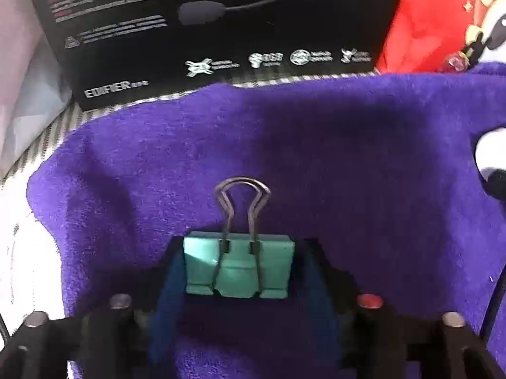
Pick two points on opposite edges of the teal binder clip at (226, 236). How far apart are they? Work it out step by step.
Physical size ≈ 3.9 cm
Opposite edges: (186, 236), (289, 238)
Apparent size = √((289 − 186)² + (238 − 236)²) = 103 px
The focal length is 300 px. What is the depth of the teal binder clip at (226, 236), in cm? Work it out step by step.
Distance from the camera = focal length × physical size ÷ apparent size = 300 × 3.9 ÷ 103 = 11.4 cm
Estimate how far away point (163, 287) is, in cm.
8.1
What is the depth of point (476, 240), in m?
0.124
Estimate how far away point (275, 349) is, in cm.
10.2
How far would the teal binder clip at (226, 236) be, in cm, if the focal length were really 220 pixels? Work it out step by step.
Distance from the camera = focal length × physical size ÷ apparent size = 220 × 3.9 ÷ 103 = 8.3 cm
